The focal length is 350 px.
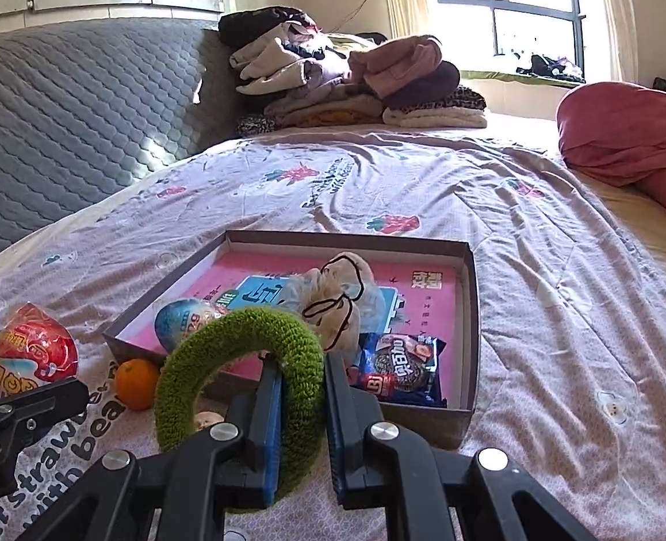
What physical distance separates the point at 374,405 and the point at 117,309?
1.187 ft

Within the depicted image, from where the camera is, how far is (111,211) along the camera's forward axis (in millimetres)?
655

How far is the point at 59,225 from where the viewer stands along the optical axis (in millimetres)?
623

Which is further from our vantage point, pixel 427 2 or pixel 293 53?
pixel 427 2

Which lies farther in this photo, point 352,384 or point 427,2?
point 427,2

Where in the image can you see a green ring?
[246,376]

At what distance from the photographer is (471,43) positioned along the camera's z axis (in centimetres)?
264.8

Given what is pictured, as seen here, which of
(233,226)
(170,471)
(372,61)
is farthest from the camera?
(372,61)

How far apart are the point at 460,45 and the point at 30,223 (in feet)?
11.418

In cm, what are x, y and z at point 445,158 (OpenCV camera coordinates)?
(24.0, -23.5, 69.5)

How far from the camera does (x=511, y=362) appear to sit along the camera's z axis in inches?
9.70

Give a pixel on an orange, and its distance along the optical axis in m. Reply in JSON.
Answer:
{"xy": [137, 383], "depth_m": 0.223}

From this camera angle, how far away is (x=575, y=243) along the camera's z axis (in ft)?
1.292

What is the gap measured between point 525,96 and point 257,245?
2.793 m

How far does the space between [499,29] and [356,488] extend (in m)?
3.748

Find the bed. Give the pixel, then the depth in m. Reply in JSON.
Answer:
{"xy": [568, 273], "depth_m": 0.337}

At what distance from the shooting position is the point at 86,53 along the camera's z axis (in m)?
0.688

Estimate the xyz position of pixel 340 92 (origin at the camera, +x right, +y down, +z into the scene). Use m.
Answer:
(0.040, -0.696, 1.264)

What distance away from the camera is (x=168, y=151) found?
1.041 m

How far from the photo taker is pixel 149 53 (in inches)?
36.28
